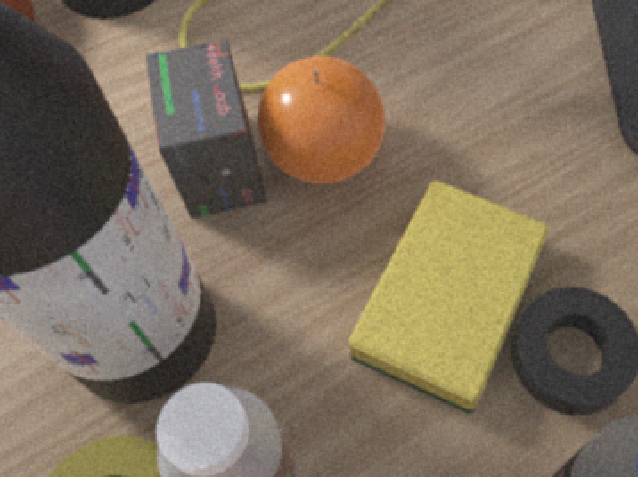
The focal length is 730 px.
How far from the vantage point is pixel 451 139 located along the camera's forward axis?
44.2cm

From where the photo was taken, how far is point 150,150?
45.5 centimetres

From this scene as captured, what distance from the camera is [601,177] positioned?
1.381 feet

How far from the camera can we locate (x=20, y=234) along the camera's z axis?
0.759 ft

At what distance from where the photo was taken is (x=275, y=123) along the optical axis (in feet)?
1.278

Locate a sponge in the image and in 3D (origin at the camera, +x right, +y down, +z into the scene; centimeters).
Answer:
[448, 296], at (6.6, 2.9, 36.7)

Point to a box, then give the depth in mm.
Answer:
(204, 129), 371 mm

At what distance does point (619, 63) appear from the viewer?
44.8 centimetres

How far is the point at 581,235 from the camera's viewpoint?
40.4 cm
